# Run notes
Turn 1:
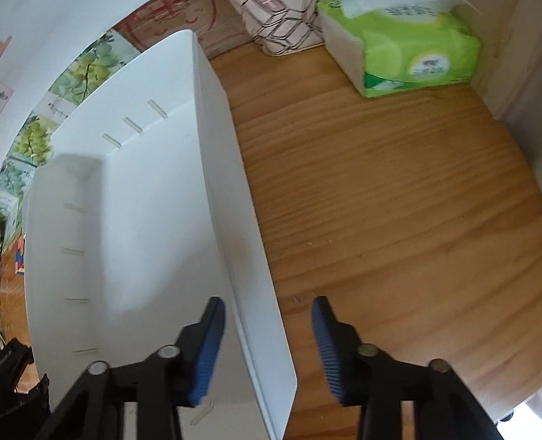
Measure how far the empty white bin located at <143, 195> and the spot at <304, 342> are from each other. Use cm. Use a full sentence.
The real-world distance between the empty white bin located at <143, 195> and the spot at <304, 342> is approximately 21.5 cm.
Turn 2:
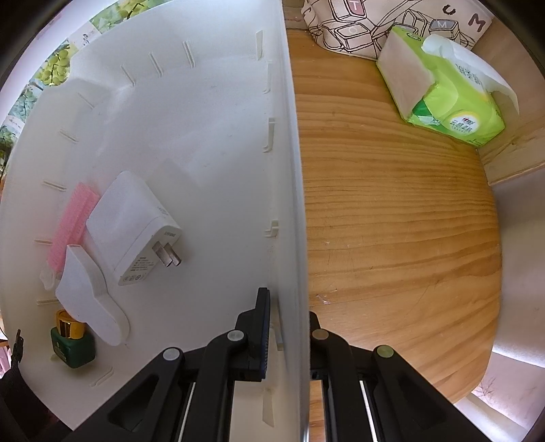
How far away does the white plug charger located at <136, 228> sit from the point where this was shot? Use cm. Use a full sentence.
The white plug charger located at <136, 228> is at a depth of 10.0 cm.
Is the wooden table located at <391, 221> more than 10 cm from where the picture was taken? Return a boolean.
true
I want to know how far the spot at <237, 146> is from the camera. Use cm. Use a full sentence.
From the viewpoint of this photo, the spot at <237, 146> is 12.9 cm away.
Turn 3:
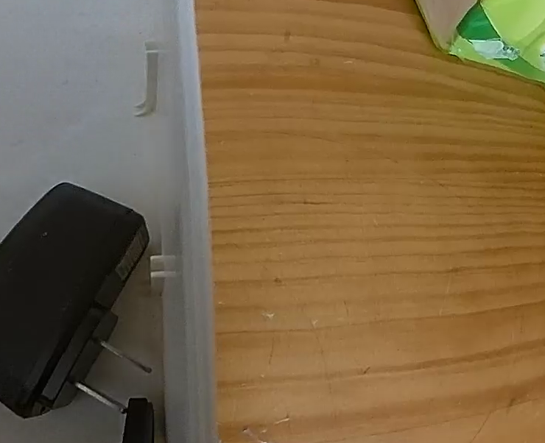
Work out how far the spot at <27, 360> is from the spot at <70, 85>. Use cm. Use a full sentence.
The distance separating the spot at <27, 360> and the spot at <70, 85> is roughly 9.7 cm.
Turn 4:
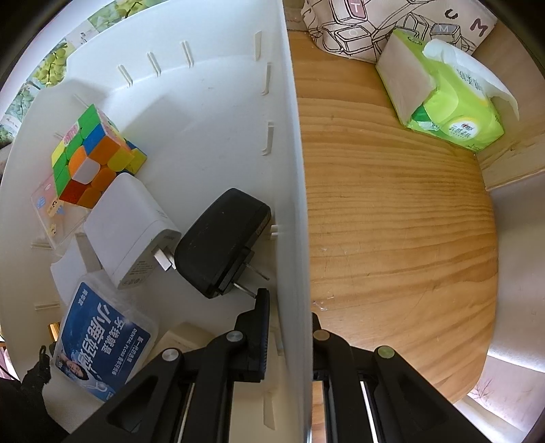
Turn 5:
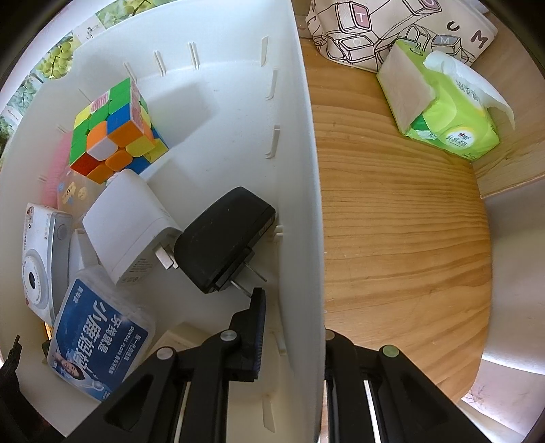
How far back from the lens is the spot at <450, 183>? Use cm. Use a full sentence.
The image puts the spot at <450, 183> at a depth of 19.8 cm.
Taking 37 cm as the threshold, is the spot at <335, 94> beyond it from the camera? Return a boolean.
false
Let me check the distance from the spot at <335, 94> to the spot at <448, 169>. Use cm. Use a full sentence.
The real-world distance between the spot at <335, 94> and the spot at <448, 169> is approximately 18.1 cm.
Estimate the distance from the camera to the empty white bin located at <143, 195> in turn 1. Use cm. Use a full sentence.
Along the camera's viewing axis, the empty white bin located at <143, 195> in turn 1 is 24.5 cm out.
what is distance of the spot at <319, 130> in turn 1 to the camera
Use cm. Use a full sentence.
Seen from the camera, the spot at <319, 130> in turn 1 lies at a depth of 21.4 cm.
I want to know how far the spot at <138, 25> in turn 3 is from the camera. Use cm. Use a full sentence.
The depth of the spot at <138, 25> in turn 3 is 15.8 cm.
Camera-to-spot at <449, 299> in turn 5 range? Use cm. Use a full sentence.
In camera coordinates, the spot at <449, 299> in turn 5 has a depth of 17.2 cm.
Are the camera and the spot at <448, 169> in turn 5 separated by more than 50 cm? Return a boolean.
false
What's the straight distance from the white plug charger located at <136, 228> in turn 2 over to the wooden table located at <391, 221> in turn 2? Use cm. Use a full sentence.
The real-world distance between the white plug charger located at <136, 228> in turn 2 and the wooden table located at <391, 221> in turn 2 is approximately 19.1 cm.
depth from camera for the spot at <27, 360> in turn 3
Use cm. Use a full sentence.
The estimated depth of the spot at <27, 360> in turn 3 from the camera is 9.9 cm.
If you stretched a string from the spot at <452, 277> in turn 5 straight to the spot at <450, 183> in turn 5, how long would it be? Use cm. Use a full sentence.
The 3D distance between the spot at <452, 277> in turn 5 and the spot at <450, 183> in turn 5 comes to 12.2 cm.
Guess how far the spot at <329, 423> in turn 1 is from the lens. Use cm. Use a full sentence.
Looking through the camera, the spot at <329, 423> in turn 1 is about 14.6 cm away.
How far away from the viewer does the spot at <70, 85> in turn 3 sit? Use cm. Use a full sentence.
The camera sees the spot at <70, 85> in turn 3 at a depth of 14.6 cm.
